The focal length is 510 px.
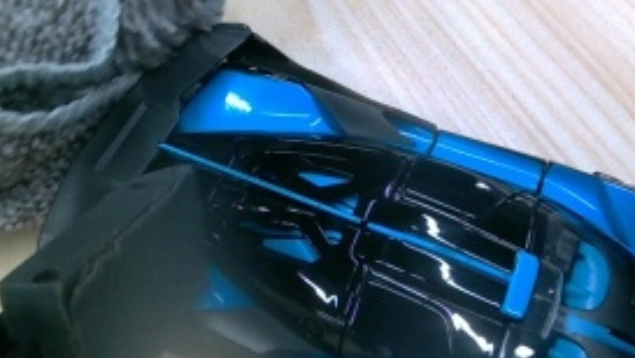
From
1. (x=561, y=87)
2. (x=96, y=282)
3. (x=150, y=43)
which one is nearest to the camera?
(x=96, y=282)

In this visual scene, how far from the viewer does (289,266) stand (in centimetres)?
9.2

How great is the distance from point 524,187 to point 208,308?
6.3 cm

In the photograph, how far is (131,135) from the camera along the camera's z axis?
107 millimetres

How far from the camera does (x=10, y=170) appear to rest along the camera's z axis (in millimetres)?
108

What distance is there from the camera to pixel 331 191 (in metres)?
0.095

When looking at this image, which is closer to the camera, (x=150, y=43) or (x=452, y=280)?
(x=452, y=280)

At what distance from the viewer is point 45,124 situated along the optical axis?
10.2 centimetres

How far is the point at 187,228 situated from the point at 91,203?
2.6cm

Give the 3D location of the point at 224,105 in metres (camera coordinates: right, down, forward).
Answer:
(-0.019, -0.016, 0.111)

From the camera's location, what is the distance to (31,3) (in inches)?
4.20

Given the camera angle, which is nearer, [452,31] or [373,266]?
[373,266]

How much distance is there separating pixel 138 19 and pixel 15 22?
2.3 centimetres

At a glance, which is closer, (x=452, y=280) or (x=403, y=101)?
(x=452, y=280)

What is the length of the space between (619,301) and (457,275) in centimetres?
2.9

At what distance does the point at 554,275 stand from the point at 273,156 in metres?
0.057

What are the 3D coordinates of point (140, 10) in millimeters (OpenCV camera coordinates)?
(-36, -35, 107)

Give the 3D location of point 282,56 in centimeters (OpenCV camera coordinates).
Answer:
(-0.8, -2.8, 11.6)

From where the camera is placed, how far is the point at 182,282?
0.259 feet

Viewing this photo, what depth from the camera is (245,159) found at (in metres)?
0.104

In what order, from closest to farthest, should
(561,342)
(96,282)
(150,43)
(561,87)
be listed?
(96,282) < (561,342) < (150,43) < (561,87)

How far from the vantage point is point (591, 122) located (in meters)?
0.129
